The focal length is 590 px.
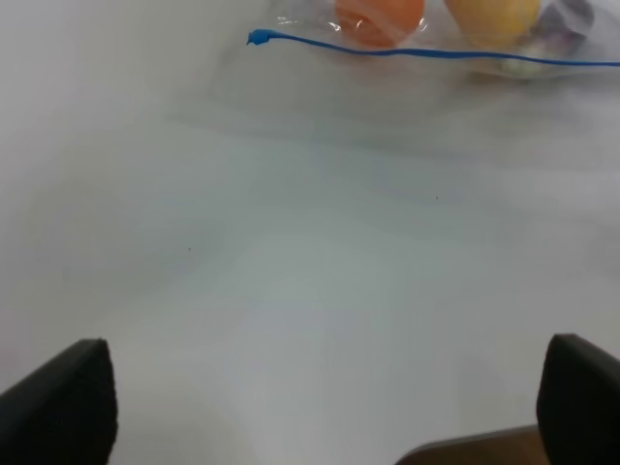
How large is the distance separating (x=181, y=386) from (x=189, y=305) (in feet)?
0.20

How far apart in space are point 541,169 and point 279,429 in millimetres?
313

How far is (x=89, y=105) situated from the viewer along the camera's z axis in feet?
1.72

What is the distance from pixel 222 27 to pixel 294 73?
9.2cm

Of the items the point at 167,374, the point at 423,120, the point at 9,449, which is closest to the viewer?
the point at 9,449

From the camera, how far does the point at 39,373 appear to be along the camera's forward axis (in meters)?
0.10

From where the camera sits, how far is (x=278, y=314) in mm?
423

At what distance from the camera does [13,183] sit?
1.556 ft

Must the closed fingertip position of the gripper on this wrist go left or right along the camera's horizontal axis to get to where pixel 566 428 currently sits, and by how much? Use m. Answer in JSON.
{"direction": "right", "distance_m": 0.044}

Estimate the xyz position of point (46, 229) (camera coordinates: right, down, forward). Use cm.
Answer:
(-20.6, -0.5, 45.3)

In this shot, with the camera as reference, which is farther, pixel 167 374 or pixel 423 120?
pixel 423 120

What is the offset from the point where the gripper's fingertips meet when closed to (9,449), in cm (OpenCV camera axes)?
(-4.7, 0.0, -3.9)

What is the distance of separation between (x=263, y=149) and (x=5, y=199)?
20.8 cm

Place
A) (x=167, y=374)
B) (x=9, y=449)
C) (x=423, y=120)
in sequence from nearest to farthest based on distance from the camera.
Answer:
(x=9, y=449) → (x=167, y=374) → (x=423, y=120)

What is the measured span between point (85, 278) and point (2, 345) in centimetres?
6.9

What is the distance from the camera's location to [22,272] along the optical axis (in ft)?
1.41

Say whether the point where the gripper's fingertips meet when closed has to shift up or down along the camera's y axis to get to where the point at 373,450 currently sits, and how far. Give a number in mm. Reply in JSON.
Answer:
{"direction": "down", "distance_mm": 105}

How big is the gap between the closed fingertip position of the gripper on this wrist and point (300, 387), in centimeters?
27.9

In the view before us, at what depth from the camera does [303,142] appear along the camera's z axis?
51.4 centimetres

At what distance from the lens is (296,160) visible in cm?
50.5

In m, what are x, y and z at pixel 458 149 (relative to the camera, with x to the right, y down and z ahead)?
(0.126, -0.076, 0.518)

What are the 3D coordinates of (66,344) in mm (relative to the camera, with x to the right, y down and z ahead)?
(-168, 73, 401)

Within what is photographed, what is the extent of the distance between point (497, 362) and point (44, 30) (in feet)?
1.65

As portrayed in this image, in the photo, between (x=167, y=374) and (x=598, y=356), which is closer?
(x=598, y=356)

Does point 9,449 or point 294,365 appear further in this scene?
point 294,365

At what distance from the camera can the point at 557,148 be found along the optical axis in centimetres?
52.2

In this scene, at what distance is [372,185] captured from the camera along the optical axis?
49.4 cm
